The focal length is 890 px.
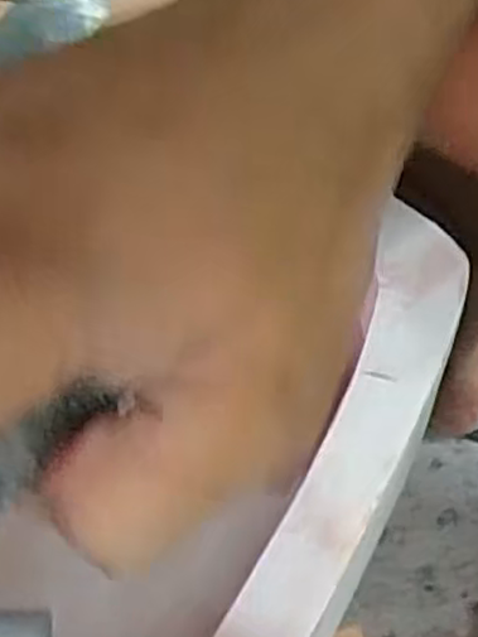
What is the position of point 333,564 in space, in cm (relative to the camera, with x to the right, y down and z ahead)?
(2.9, 7.4, 26.3)

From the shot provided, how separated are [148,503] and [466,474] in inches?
23.53

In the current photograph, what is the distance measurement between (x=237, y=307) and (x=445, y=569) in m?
0.568

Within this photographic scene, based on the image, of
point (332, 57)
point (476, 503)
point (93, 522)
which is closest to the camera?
point (93, 522)

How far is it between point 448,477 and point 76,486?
596 millimetres

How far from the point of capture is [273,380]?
14.7 cm

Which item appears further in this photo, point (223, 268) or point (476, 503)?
point (476, 503)

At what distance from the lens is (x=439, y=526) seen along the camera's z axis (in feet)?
2.217

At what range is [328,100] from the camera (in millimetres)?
168

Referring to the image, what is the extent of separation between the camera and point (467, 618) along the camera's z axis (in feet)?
2.072

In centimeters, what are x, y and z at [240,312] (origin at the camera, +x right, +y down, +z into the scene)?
(0.0, -0.1, 14.5)

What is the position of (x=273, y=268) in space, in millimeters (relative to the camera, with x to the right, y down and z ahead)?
(6, -8, 148)

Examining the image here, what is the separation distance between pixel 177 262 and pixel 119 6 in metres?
0.527

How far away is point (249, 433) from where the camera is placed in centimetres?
14.5

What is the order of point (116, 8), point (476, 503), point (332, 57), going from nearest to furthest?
point (332, 57), point (116, 8), point (476, 503)

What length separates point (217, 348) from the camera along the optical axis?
14.3cm

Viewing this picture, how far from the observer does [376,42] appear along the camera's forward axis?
0.572 ft

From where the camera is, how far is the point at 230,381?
14.4 cm

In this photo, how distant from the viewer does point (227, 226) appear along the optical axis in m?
0.145

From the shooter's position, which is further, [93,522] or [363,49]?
[363,49]

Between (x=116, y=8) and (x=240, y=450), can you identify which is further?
(x=116, y=8)
